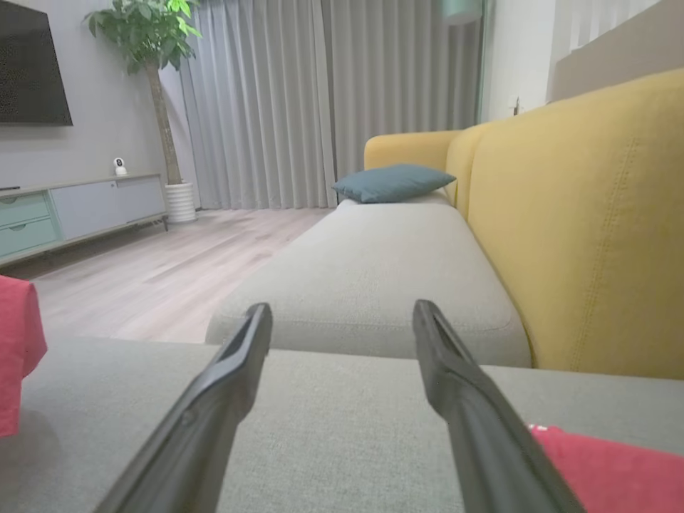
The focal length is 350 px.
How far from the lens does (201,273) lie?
1903 millimetres

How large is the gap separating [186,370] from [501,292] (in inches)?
21.20

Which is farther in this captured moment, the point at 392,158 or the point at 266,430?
the point at 392,158

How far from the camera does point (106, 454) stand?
261mm

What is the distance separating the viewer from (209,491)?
6.1 cm

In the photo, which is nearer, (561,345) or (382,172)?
(561,345)

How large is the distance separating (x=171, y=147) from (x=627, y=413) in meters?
3.761

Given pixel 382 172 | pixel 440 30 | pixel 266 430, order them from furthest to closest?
1. pixel 440 30
2. pixel 382 172
3. pixel 266 430

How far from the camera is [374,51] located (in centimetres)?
341.1

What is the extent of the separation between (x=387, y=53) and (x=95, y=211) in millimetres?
2814

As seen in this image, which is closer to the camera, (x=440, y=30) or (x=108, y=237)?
(x=108, y=237)

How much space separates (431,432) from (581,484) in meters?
0.112

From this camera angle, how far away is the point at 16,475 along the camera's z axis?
0.244 metres

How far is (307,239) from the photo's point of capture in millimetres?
1009

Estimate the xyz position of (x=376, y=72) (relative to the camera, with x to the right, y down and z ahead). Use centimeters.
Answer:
(32.3, -173.7, 345.6)

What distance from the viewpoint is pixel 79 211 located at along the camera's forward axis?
2.265 metres

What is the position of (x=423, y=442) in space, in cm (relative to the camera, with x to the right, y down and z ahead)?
(6.3, 14.3, 25.9)

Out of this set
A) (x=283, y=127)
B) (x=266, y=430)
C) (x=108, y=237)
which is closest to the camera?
(x=266, y=430)

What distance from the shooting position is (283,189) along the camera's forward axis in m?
3.916

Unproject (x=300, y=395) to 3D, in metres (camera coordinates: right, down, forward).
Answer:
(-0.040, 0.134, 0.328)

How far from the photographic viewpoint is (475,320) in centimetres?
54.5

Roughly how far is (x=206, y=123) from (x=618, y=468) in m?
4.336

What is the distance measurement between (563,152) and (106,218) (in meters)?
2.805
